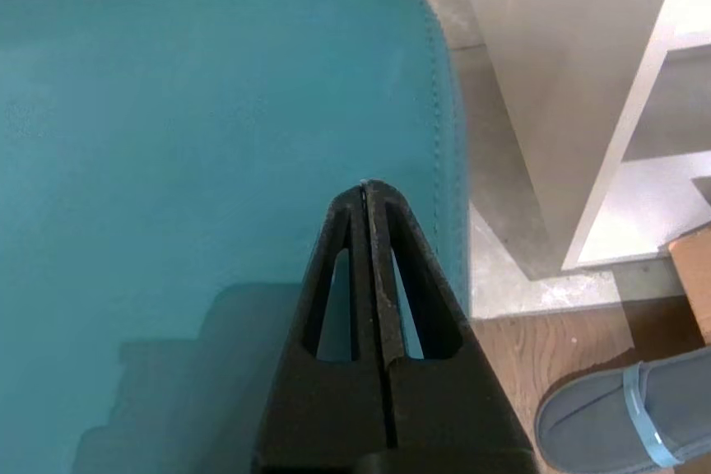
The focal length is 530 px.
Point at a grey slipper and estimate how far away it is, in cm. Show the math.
Pixel: (678, 406)
Edge pixels: (667, 358), (691, 459)
Size in the image = sqrt((691 - 667)^2 + (459 - 358)^2) = 104 px
Actual size ≈ 10.2 cm
Distance = focal length * actual size / size in the image = 530 * 10.2 / 104 = 52.0 cm
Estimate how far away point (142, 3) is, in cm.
22.0
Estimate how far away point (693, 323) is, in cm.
70.3
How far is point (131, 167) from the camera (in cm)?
19.0
